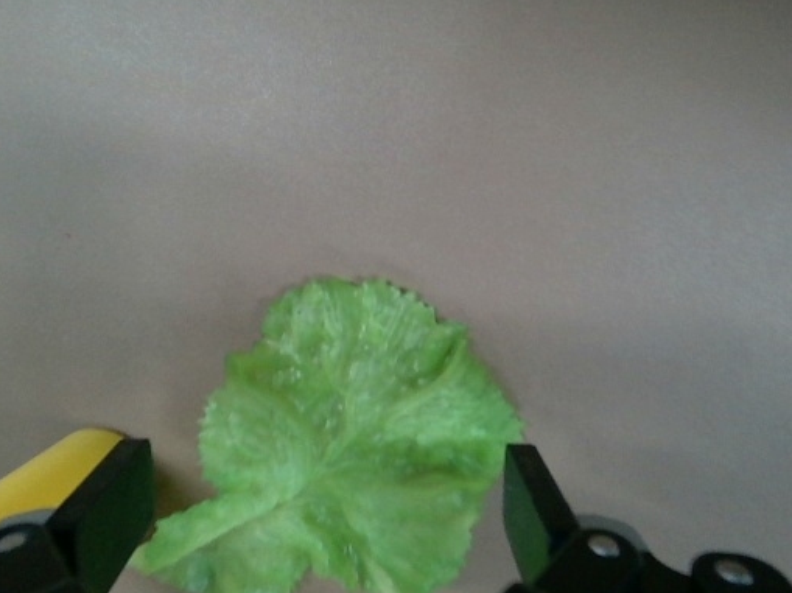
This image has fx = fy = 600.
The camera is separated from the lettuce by 9 inches.
